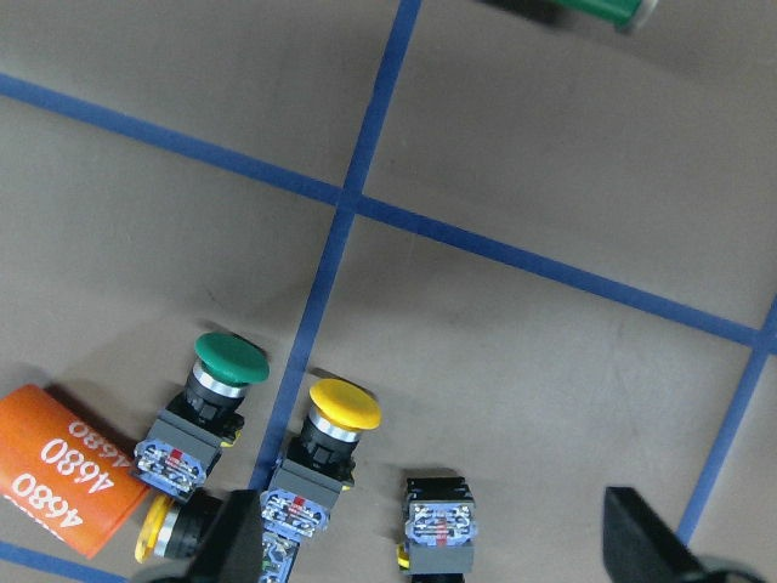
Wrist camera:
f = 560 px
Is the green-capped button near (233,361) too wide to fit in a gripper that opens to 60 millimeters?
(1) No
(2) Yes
1

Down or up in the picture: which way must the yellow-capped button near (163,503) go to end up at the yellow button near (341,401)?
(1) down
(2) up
2

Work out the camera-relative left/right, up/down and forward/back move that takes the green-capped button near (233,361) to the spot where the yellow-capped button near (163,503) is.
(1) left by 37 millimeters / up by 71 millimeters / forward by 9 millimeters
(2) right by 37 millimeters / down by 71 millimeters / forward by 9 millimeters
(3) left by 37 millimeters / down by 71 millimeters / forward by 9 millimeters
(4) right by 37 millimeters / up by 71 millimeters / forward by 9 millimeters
3

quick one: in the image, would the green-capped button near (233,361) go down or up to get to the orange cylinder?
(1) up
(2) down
2

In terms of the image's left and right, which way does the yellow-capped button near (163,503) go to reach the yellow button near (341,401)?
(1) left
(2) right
2

